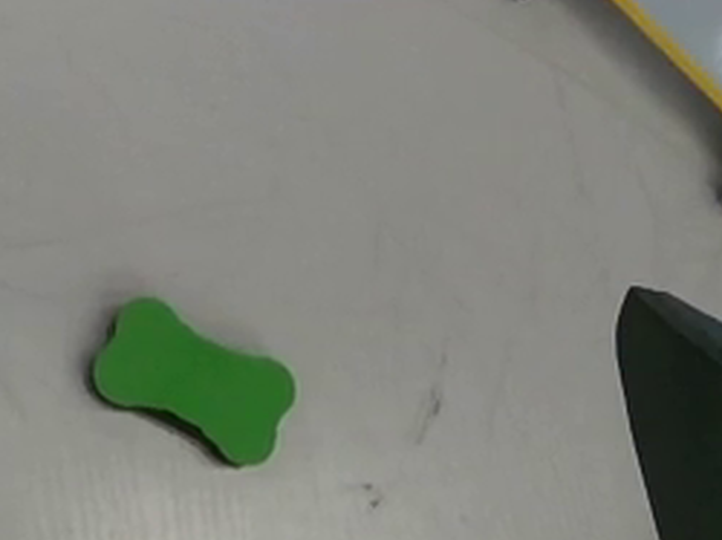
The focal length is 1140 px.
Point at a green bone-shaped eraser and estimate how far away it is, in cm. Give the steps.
Position in the image: (192, 379)
Endpoints: (105, 337), (278, 423)
Size in pixels = √((278 - 105)² + (423 - 337)²) = 193 px
Real size ≈ 7.1 cm
Distance = focal length · real size / size in pixels = 1140 · 7.1 / 193 = 41.9 cm
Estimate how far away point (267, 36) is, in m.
0.483
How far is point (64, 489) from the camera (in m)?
0.397
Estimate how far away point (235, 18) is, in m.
0.480
